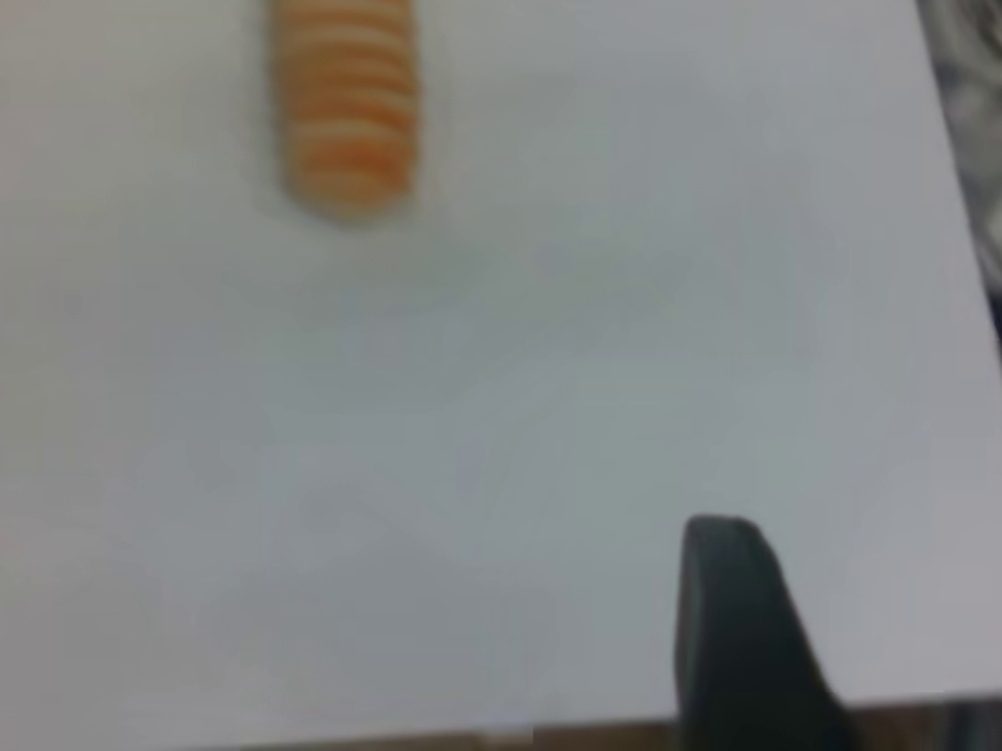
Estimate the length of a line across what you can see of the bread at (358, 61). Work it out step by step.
Actual size ≈ 6.2 cm
Edge pixels: (271, 68), (417, 58)
Size in pixels = √((417 − 271)² + (68 − 58)²) = 146 px
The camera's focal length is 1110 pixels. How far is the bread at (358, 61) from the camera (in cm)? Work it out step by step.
Depth = focal length × actual size ÷ size in pixels = 1110 × 6.2 ÷ 146 = 47.1 cm
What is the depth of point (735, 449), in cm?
45.6
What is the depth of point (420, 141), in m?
0.475
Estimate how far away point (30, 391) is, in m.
0.435
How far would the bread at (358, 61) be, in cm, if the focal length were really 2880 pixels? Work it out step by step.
Depth = focal length × actual size ÷ size in pixels = 2880 × 6.2 ÷ 146 = 122.3 cm
